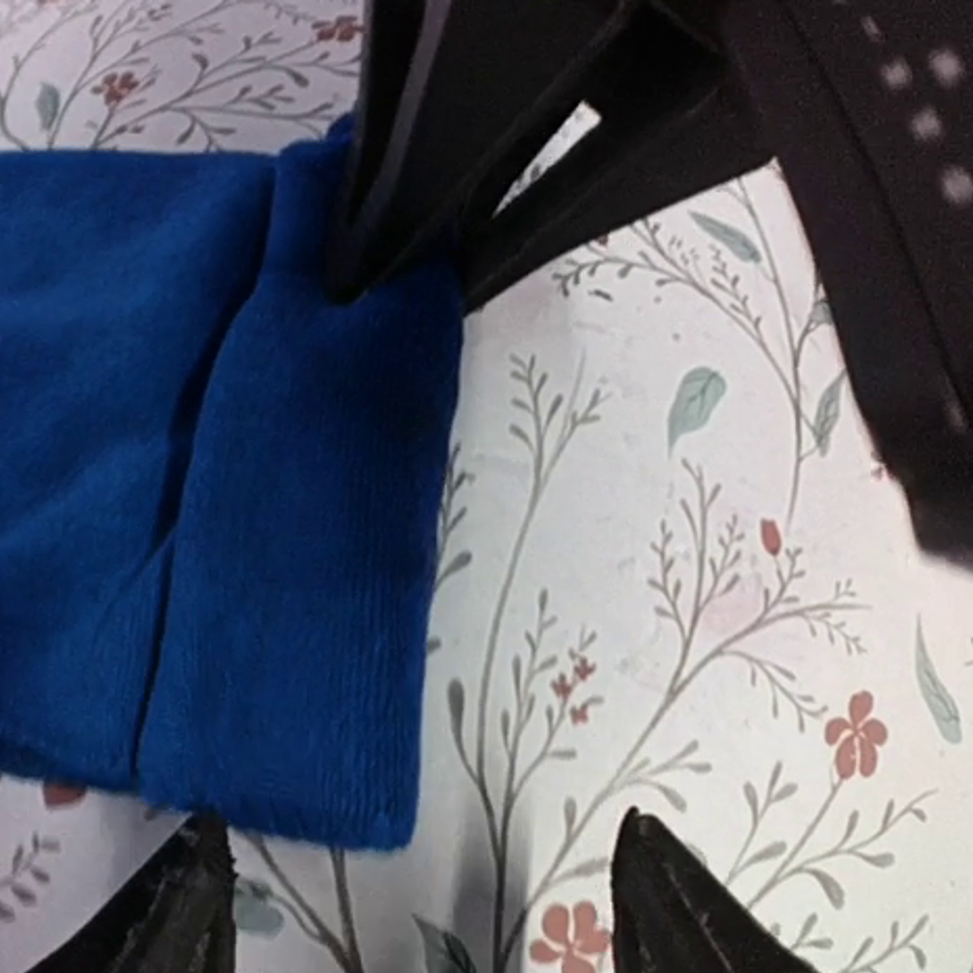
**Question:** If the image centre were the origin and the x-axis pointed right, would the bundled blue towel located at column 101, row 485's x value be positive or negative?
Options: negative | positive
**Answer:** negative

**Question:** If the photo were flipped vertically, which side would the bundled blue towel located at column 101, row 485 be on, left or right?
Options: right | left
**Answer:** left

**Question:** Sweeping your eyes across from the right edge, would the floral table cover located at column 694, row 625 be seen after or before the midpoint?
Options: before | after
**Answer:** before

